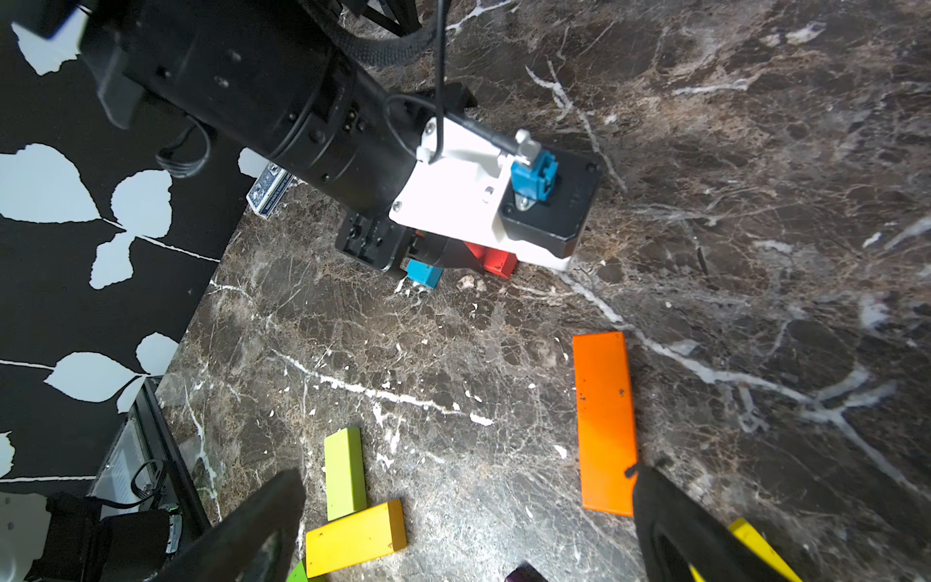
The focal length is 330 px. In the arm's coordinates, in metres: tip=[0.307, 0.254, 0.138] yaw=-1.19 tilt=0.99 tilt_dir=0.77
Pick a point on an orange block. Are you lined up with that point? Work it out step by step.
Orange block: at (603, 424)
Going straight down, the gripper lands at: (568, 470)
Error right in the picture ≈ 0.025 m
Error up in the picture ≈ 0.022 m
Picture right, in the arm's axes = (cos(yaw), sin(yaw)) = (cos(-1.19), sin(-1.19)) = (0.372, -0.928)
Picture up, in the arm's axes = (-sin(yaw), cos(yaw)) = (0.928, 0.372)
Move = error right · picture right + error up · picture up = 0.025 · (0.372, -0.928) + 0.022 · (0.928, 0.372) = (0.030, -0.015) m
New position = tip + move = (0.307, 0.254) + (0.030, -0.015) = (0.337, 0.239) m
Distance to move = √(0.030² + (-0.015)²) = 0.034 m
Lined up (within 0.02 m)? 0.034 ≥ 0.02, so no
